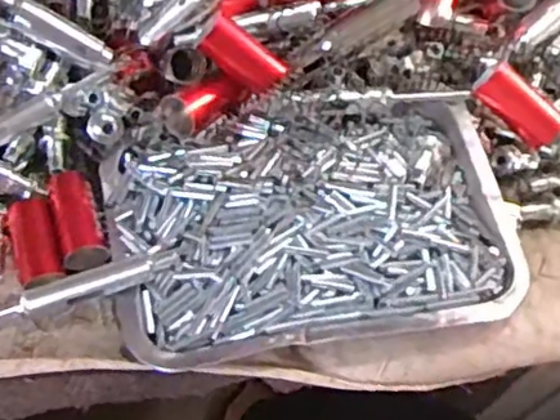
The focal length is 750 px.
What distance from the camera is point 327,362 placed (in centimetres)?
47.3

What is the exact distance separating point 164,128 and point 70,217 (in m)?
0.087

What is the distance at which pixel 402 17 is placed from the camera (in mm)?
528

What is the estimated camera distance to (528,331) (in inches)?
19.30

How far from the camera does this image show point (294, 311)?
18.04 inches

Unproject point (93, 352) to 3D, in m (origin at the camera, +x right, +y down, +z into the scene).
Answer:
(-0.117, 0.090, 0.465)

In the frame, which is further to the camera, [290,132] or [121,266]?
[290,132]

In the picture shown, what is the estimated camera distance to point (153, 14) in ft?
1.777

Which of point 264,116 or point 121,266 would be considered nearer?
point 121,266

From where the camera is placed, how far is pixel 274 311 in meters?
0.460

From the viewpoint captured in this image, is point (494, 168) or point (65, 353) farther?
point (494, 168)

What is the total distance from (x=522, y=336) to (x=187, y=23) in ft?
1.003

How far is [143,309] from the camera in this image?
1.512 feet

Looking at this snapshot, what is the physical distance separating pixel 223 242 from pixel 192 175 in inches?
2.03

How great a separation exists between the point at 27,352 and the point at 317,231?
0.198 meters

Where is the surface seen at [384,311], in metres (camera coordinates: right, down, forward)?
(0.064, 0.062, 0.465)

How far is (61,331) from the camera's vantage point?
18.50 inches

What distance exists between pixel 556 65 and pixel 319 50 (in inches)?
7.73

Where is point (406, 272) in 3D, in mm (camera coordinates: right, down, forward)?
(79, 39, 475)

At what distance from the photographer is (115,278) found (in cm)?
45.5

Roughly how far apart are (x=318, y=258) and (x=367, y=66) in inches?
5.98
